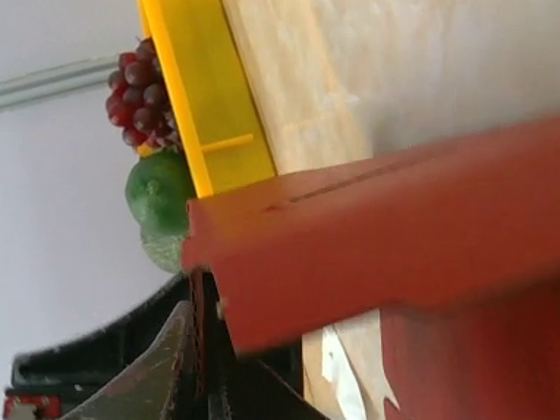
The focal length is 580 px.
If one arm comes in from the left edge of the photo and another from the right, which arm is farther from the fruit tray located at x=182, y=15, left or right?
right
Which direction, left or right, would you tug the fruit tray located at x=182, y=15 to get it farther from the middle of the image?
left
